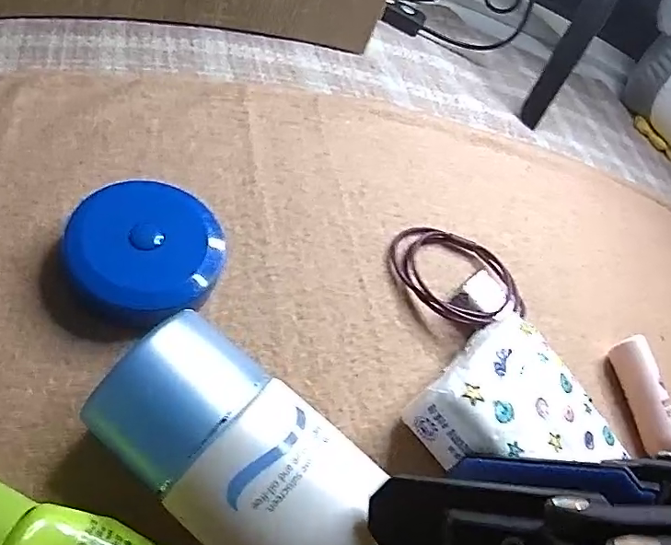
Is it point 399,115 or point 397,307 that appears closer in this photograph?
point 397,307

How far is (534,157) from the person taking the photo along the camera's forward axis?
31.0 centimetres

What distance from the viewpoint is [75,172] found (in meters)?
0.176

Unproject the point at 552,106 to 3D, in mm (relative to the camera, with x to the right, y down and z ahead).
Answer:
(155, -127, 378)

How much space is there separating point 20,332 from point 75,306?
0.059 feet

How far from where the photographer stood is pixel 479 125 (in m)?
0.306

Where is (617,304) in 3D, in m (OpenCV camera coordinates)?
(0.145, 0.009, 0.268)

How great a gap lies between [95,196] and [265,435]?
9.1cm

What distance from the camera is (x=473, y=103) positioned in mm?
317

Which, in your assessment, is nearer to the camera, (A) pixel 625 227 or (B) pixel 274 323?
(B) pixel 274 323

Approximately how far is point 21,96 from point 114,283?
0.341ft

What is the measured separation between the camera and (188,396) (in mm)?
121

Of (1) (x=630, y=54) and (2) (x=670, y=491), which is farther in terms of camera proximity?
(1) (x=630, y=54)

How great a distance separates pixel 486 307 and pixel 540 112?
0.185 meters

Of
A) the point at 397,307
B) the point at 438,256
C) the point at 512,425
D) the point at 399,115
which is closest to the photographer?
the point at 512,425

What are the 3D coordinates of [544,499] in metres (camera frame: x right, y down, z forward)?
(0.042, 0.041, 0.098)

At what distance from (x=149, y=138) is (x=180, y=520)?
0.139 metres

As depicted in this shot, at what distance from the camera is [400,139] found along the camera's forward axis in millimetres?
259

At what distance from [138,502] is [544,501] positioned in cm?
9.6

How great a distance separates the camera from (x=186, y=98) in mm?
218

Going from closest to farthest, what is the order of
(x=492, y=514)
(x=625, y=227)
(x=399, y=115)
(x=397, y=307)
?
(x=492, y=514) < (x=397, y=307) < (x=399, y=115) < (x=625, y=227)

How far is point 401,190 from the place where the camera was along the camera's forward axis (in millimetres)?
236

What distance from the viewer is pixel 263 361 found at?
0.537 ft
